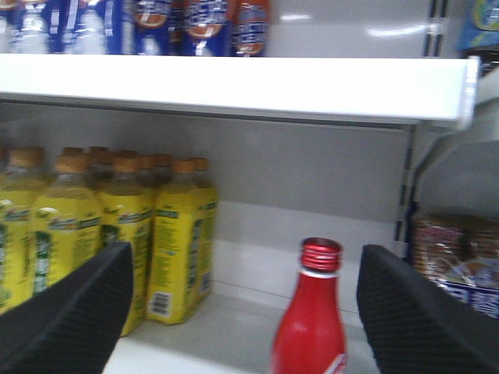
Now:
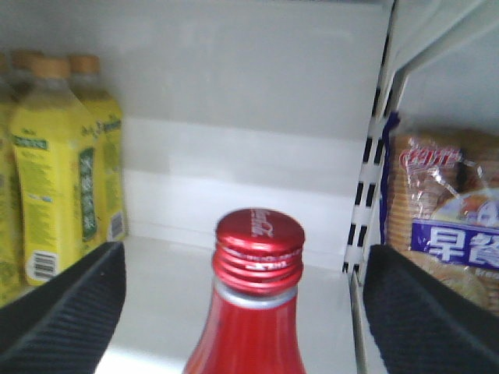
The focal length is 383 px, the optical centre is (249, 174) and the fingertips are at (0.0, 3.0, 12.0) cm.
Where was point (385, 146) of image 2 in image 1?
[409, 226]
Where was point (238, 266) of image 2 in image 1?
[311, 257]
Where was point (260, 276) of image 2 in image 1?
[321, 262]
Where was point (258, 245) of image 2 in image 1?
[320, 248]
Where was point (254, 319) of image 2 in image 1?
[317, 283]
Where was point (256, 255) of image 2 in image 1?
[320, 252]
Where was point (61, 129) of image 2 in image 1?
[187, 205]
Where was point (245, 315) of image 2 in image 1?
[313, 280]
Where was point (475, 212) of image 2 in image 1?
[474, 275]
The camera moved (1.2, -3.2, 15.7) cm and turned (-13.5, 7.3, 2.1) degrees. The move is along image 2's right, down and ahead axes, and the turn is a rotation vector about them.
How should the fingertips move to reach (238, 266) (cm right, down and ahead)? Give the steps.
In image 1: (311, 257)
Lens distortion: small
With the camera's turn undone = (311, 257) rotated by (13.5, -7.3, -2.1) degrees = (262, 164)
Parallax in y = 164 - 266 = -102 px
Pixels from centre = 164 - 174 = -10 px
Depth = (focal length * move down - pixels from centre * move ahead) / parallax = (383 * (-3.2) - (-10) * 15.7) / (-102) = (-1225.6 - (-157)) / (-102) = -1068.6 / (-102) = 10.5 cm
Right of the camera = (x - centre x) * depth / focal length = (238 - 249) * 10.5 / 383 = -0.3 cm
Down from the camera = (y - centre y) * depth / focal length = (266 - 174) * 10.5 / 383 = 2.5 cm
From the fingertips = (right, down, depth) - fingertips = (-0.3, 2.5, 10.5) - (0.0, 3.0, 12.0) = (-0.3, -0.5, -1.5) cm
Is that point where the fingertips would close? yes
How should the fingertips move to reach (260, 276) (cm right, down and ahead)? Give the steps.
In image 1: (321, 262)
Lens distortion: small
With the camera's turn undone = (321, 262) rotated by (13.5, -7.3, -2.1) degrees = (271, 168)
Parallax in y = 168 - 276 = -108 px
Pixels from centre = 168 - 174 = -6 px
Depth = (focal length * move down - pixels from centre * move ahead) / parallax = (383 * (-3.2) - (-6) * 15.7) / (-108) = (-1225.6 - (-94.2)) / (-108) = -1131.4 / (-108) = 10.5 cm
Right of the camera = (x - centre x) * depth / focal length = (260 - 249) * 10.5 / 383 = 0.3 cm
Down from the camera = (y - centre y) * depth / focal length = (276 - 174) * 10.5 / 383 = 2.8 cm
From the fingertips = (right, down, depth) - fingertips = (0.3, 2.8, 10.5) - (0.0, 3.0, 12.0) = (0.3, -0.2, -1.5) cm
Is that point where the fingertips would close? yes
